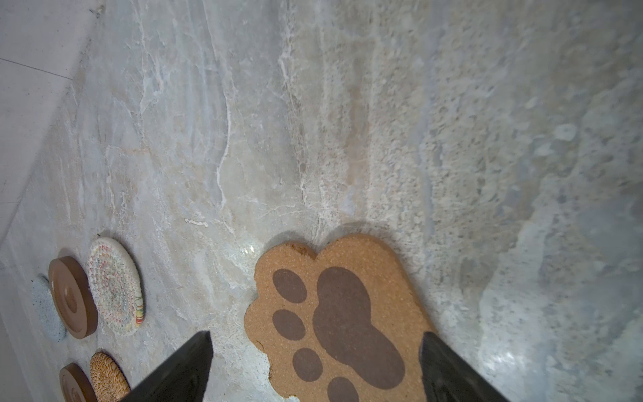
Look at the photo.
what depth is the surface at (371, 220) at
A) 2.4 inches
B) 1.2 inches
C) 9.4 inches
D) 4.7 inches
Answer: D)
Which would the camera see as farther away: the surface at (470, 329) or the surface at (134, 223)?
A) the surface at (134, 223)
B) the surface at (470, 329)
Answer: A)
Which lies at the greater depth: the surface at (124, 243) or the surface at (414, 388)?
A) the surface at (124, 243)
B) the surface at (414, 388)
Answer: A)
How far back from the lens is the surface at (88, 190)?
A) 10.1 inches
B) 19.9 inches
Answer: A)
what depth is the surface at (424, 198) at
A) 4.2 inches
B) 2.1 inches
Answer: A)
